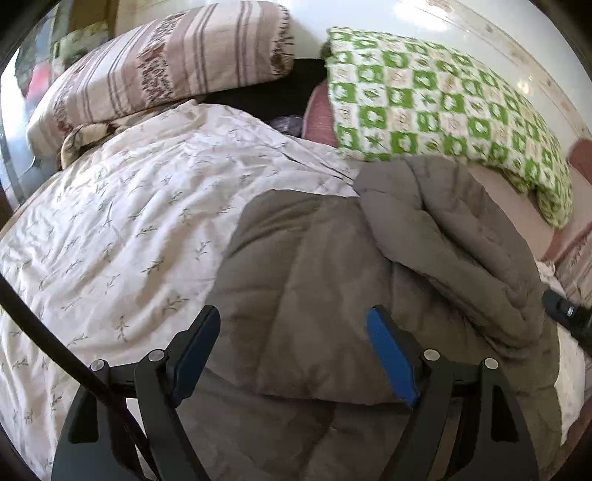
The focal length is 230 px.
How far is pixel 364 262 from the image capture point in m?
0.157

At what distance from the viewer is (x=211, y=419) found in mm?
100

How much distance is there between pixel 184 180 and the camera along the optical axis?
0.289 m

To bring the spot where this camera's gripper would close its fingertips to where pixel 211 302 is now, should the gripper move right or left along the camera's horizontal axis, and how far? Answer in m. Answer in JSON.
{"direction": "left", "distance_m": 0.055}

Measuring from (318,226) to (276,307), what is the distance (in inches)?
3.06

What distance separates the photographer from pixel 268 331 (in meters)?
0.129

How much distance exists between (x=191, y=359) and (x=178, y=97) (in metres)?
0.486

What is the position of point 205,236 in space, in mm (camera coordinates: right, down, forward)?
(-98, -12, 237)

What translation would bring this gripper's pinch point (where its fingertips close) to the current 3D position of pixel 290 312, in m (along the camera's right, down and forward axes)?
(-0.002, 0.005, 0.005)

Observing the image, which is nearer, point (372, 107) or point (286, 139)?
point (372, 107)

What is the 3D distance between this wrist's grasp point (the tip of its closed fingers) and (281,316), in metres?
0.011

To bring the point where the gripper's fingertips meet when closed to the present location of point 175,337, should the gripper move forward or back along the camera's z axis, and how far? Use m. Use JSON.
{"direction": "back", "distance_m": 0.052}

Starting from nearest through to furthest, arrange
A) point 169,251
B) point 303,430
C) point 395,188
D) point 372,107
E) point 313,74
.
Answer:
point 303,430, point 395,188, point 169,251, point 372,107, point 313,74

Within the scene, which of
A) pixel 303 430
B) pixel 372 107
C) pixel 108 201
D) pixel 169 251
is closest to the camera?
pixel 303 430

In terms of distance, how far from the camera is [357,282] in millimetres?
147

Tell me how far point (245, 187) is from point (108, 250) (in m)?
0.202

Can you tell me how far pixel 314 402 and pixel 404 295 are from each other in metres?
0.093

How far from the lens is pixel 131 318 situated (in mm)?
152

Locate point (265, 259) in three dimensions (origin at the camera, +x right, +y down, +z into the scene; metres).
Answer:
(-0.021, 0.009, 0.160)

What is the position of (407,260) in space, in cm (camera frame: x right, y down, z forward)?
(7.6, 0.9, 14.1)

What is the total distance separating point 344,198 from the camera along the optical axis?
0.223m

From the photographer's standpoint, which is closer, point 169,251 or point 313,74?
point 169,251

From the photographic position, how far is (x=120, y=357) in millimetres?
128

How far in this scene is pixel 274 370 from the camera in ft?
0.381

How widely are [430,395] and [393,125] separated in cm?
35.6

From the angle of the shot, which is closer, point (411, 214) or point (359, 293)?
point (359, 293)

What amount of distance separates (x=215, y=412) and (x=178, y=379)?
0.069 metres
